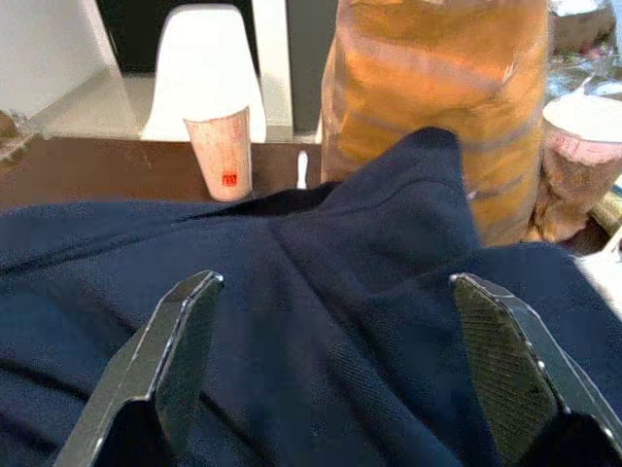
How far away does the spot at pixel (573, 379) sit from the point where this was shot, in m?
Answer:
approx. 0.07 m
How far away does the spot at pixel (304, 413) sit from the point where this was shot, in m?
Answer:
approx. 0.13 m
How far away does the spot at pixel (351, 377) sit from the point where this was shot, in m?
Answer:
approx. 0.13 m
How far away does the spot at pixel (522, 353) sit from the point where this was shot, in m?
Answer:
approx. 0.08 m
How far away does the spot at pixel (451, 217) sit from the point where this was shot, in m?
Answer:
approx. 0.15 m
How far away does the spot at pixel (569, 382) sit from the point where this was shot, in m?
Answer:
approx. 0.07 m
